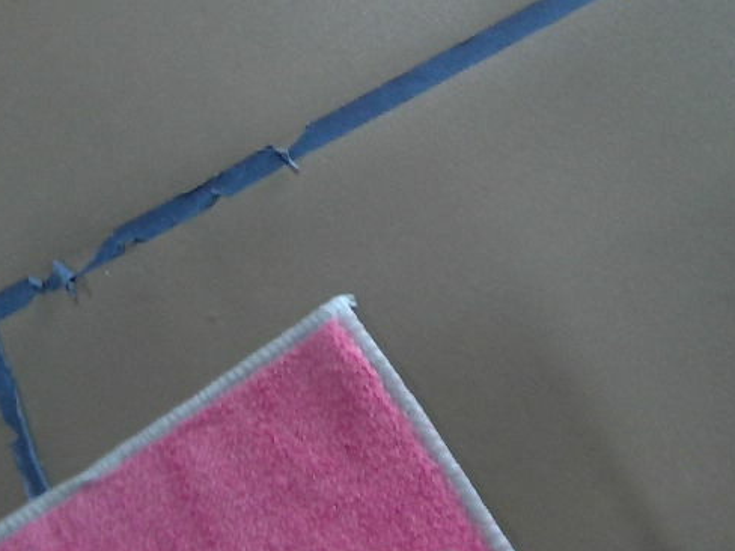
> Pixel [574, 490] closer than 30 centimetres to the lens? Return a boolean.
True
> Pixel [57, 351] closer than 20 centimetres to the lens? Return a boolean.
False
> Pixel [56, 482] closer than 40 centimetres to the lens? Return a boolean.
True
